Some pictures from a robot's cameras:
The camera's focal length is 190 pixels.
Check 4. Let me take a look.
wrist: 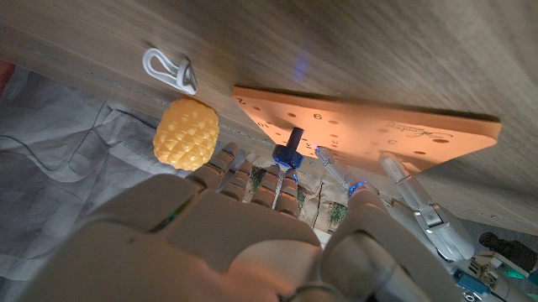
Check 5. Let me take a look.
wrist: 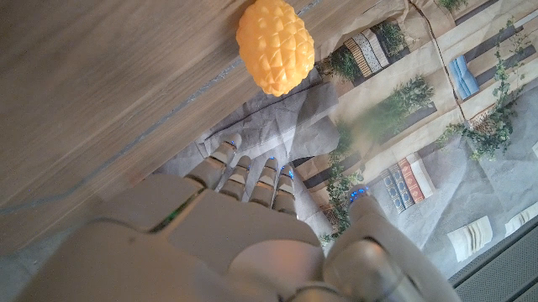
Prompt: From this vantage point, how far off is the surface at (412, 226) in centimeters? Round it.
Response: 61cm

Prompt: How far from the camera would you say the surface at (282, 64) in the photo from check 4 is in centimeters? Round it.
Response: 13cm

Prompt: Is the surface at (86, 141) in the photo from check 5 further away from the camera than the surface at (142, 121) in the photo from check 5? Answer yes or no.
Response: no

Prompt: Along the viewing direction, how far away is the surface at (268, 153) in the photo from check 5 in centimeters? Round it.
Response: 58cm

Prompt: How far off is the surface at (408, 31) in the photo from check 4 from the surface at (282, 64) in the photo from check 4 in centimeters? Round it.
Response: 7cm

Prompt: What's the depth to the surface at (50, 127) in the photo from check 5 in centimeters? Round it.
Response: 18cm

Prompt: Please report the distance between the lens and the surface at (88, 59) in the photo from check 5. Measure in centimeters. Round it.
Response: 14cm

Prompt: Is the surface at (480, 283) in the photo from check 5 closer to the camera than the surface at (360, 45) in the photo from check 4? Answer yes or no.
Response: no

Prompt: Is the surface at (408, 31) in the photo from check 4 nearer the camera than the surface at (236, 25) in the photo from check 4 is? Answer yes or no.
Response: yes

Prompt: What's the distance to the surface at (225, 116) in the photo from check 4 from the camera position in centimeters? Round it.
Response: 31cm

